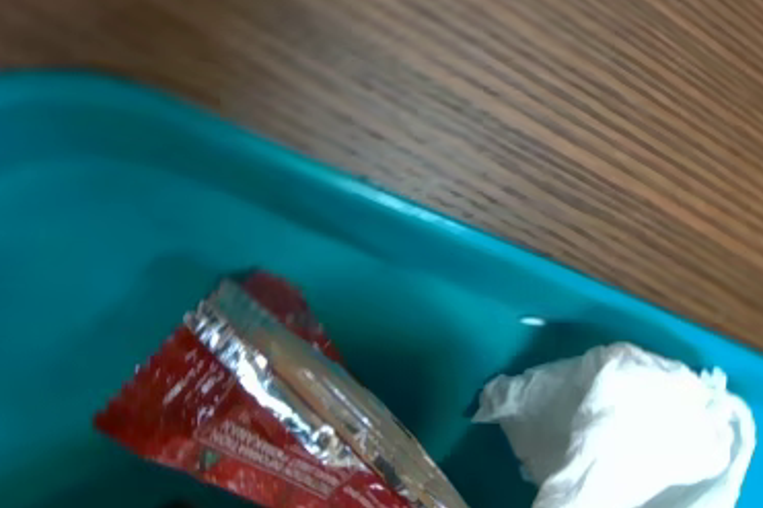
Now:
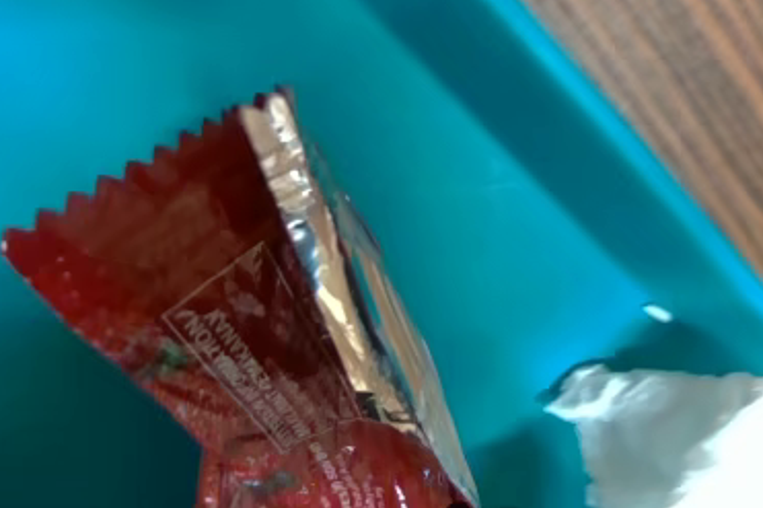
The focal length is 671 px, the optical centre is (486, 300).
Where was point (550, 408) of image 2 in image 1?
[475, 419]
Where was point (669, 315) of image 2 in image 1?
[541, 320]
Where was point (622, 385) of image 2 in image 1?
[520, 385]
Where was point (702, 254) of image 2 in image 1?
[538, 272]
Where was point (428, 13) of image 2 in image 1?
[273, 185]
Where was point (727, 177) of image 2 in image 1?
[549, 201]
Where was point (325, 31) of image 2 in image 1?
[208, 220]
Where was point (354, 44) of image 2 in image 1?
[231, 221]
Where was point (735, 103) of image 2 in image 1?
[532, 147]
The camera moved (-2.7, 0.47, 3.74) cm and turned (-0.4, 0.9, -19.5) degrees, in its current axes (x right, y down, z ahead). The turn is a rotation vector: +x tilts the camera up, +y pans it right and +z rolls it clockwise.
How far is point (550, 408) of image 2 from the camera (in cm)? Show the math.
In image 1: (475, 419)
Lens distortion: small
Corrected for the turn = (475, 419) rotated by (0.4, -0.9, 19.5) degrees = (426, 402)
Disparity in x = 426 − 550 = -124 px
Pixels from centre = 426 − 486 = -60 px
Depth = (focal length × move right − pixels from centre × move ahead) ÷ disparity = (671 × (-2.7) − (-60) × 3.74) ÷ (-124) = (-1811.7 − (-224.4)) ÷ (-124) = -1587.3 ÷ (-124) = 12.8 cm
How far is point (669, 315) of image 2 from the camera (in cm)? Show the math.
In image 1: (541, 320)
Lens distortion: small
Corrected for the turn = (541, 320) rotated by (0.4, -0.9, 19.5) degrees = (522, 331)
Disparity in x = 522 − 669 = -147 px
Pixels from centre = 522 − 486 = 36 px
Depth = (focal length × move right − pixels from centre × move ahead) ÷ disparity = (671 × (-2.7) − 36 × 3.74) ÷ (-147) = (-1811.7 − 134.64) ÷ (-147) = -1946.34 ÷ (-147) = 13.2 cm
